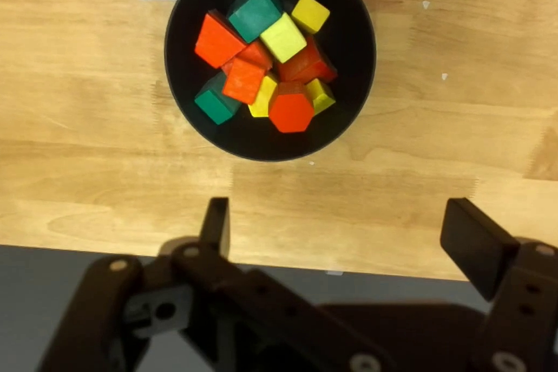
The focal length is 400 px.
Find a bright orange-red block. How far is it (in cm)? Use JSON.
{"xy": [292, 112], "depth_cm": 35.1}
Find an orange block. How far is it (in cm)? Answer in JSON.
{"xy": [220, 43], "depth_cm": 33.0}
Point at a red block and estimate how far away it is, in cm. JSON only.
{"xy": [309, 66], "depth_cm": 34.3}
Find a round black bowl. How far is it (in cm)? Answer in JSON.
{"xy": [247, 137], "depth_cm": 37.7}
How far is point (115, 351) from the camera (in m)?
0.078
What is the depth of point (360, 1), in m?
0.296
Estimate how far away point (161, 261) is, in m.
0.116
